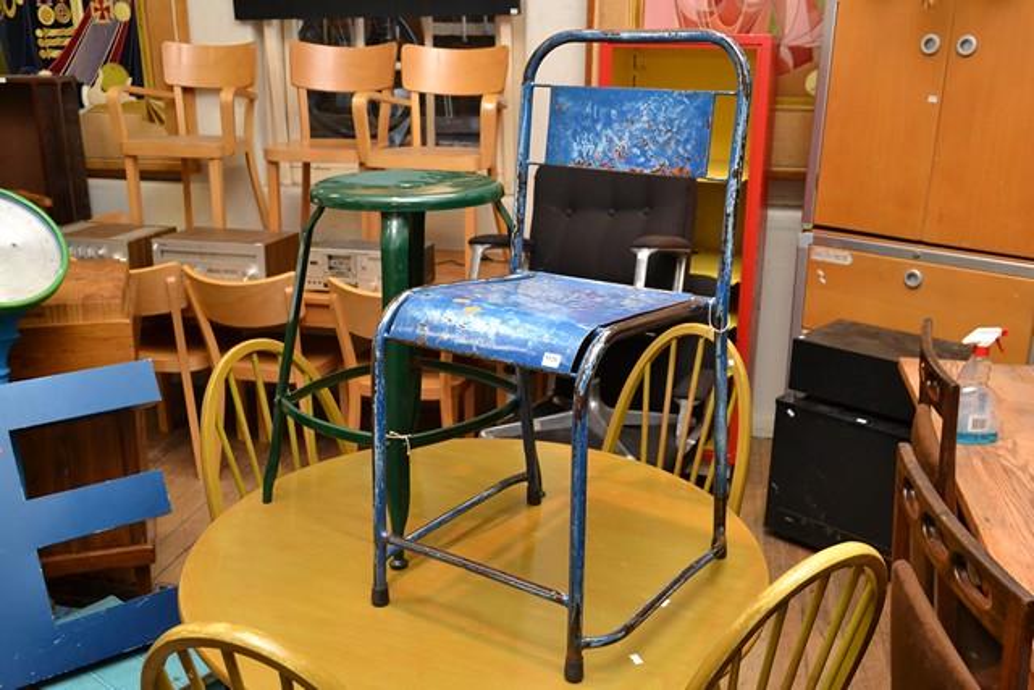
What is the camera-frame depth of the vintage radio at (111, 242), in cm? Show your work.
Edges: (63, 227), (168, 233)
Real size across the line of sight ≈ 36.6 cm
Apparent size = √((168 - 63)² + (233 - 227)²) = 105 px
Focal length ≈ 940 px
Distance from the camera = focal length × real size / apparent size = 940 × 36.6 / 105 = 327.7 cm
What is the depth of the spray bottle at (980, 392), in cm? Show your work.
Edges: (982, 327), (975, 444)
Real size across the line of sight ≈ 22.6 cm
Apparent size = √((982 - 975)² + (444 - 327)²) = 117 px
Distance from the camera = focal length × real size / apparent size = 940 × 22.6 / 117 = 181.6 cm
